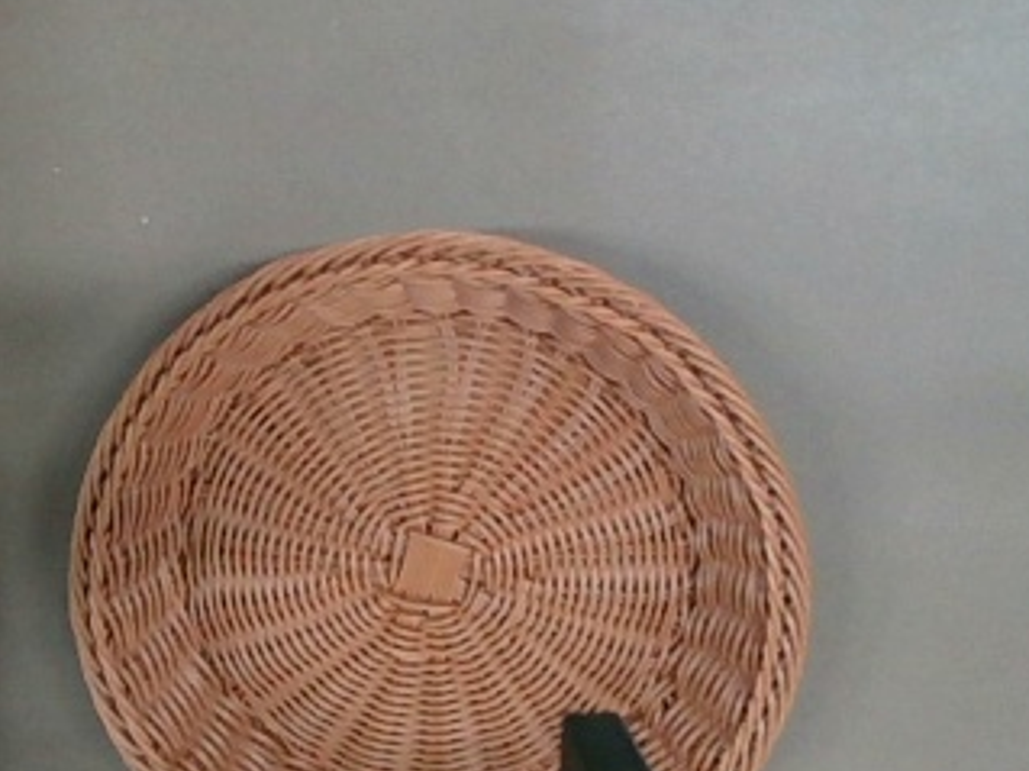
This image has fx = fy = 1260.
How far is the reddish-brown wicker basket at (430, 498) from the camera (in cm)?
51.0
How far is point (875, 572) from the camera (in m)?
0.533
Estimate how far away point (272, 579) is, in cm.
54.3
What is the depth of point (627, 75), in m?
0.510
